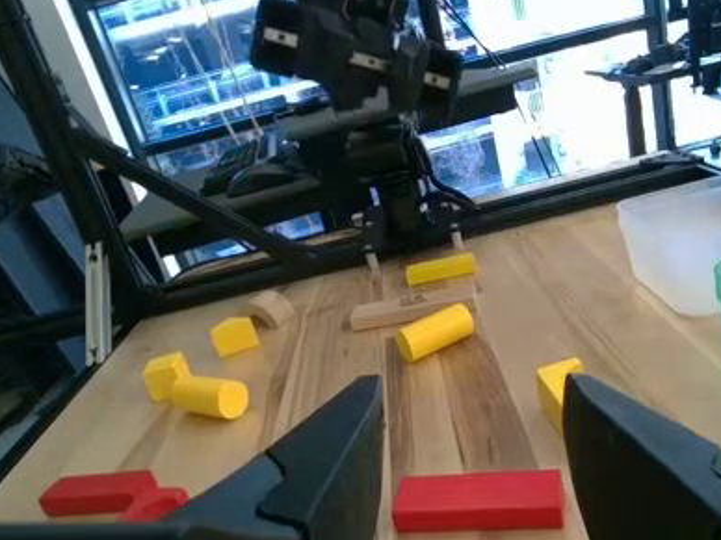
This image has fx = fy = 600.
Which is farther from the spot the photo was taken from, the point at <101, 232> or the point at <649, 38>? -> Probably the point at <649, 38>.
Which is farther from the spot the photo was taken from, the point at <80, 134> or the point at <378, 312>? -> Probably the point at <80, 134>.
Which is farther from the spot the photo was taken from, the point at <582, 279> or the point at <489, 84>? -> Probably the point at <489, 84>.
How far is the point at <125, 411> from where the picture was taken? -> It's roughly 55.5 cm from the lens.
